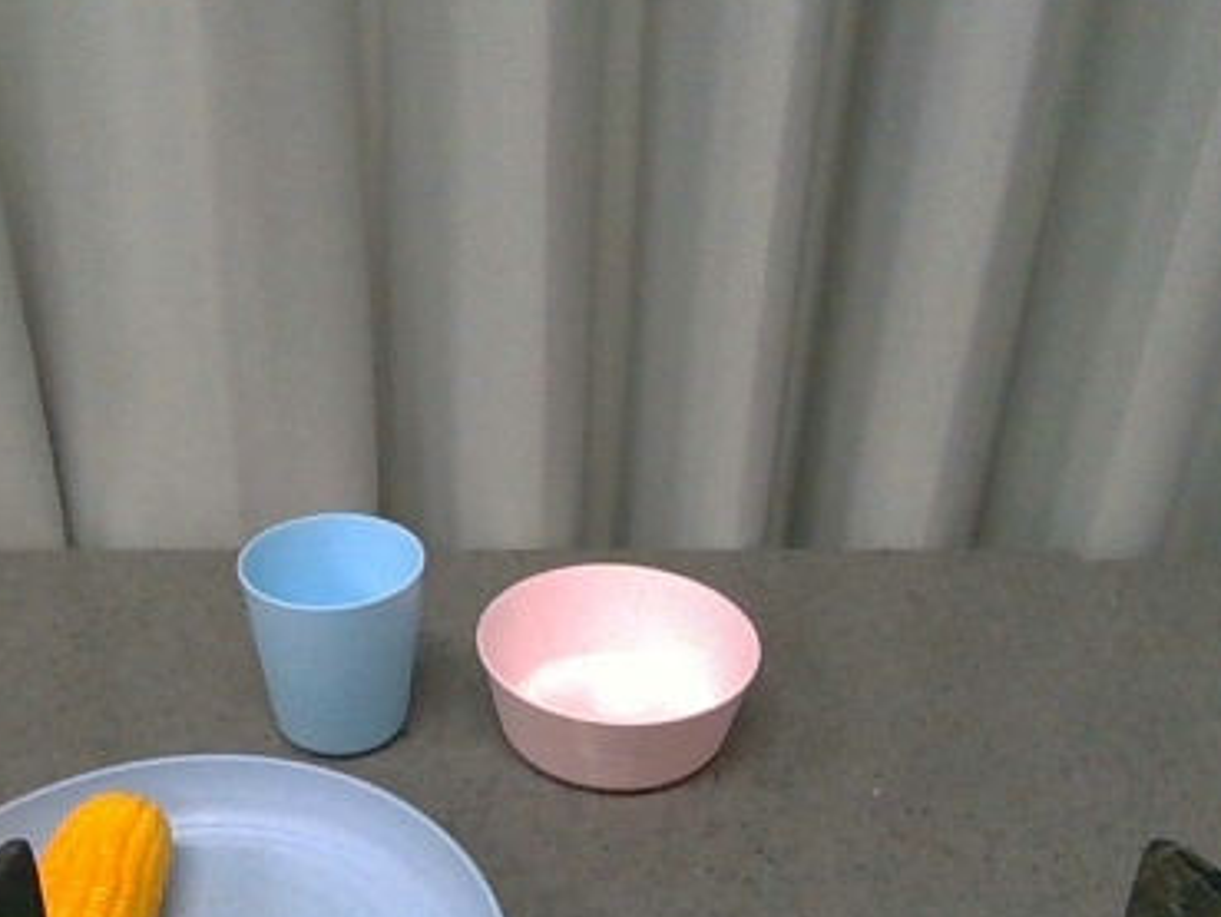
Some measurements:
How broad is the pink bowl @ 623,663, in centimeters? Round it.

Something like 11 centimeters.

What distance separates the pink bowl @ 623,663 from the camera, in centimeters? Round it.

The pink bowl @ 623,663 sits about 61 centimeters away.

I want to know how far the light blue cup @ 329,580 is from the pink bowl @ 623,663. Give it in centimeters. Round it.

Around 14 centimeters.

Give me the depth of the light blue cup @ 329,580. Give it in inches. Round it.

Depth: 23 inches.

